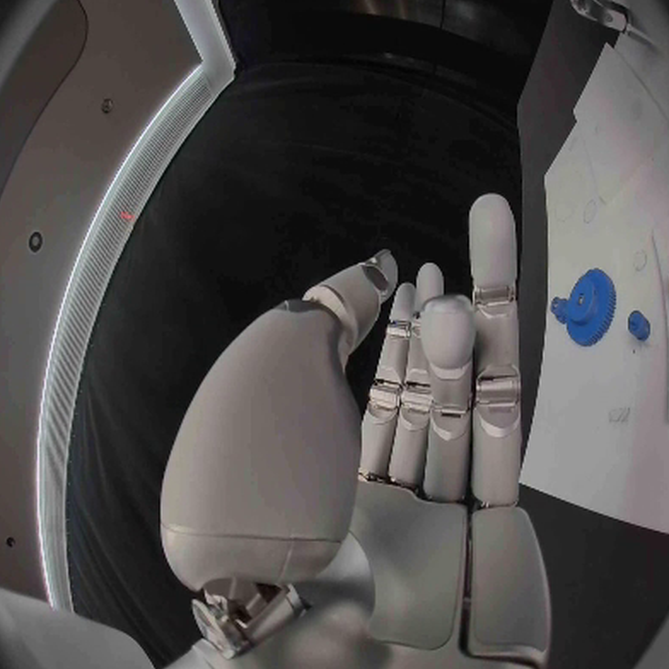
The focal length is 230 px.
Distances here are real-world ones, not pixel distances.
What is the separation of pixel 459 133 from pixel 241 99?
3.466 ft

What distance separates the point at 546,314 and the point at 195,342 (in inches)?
34.02

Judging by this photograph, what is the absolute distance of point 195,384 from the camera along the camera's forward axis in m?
0.653

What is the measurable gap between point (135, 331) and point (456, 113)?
1450mm

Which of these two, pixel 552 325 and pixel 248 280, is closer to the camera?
pixel 552 325

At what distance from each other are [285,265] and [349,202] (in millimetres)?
241

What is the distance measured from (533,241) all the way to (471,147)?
20.71 inches

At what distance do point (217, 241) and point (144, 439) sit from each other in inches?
25.70

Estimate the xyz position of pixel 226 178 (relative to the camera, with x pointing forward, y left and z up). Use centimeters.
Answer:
(80.6, 43.8, 50.6)

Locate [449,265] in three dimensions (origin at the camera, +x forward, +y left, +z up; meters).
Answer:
(0.559, -0.303, 0.149)

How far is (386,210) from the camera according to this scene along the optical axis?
62.7 cm

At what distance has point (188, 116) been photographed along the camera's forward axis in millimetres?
950

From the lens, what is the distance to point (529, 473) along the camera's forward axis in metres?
0.183

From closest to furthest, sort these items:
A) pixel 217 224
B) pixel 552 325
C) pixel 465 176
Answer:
pixel 552 325 < pixel 465 176 < pixel 217 224

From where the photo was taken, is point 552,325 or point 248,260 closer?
point 552,325

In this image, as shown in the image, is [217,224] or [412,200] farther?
[217,224]

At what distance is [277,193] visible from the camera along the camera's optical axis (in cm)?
72.4

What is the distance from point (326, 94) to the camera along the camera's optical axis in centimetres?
79.1

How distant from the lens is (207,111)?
1.000 m

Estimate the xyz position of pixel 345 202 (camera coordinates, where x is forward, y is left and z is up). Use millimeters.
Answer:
(660, -32, 320)

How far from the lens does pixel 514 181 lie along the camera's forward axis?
567 millimetres

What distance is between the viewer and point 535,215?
0.964ft

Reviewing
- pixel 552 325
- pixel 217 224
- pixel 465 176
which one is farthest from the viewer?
pixel 217 224
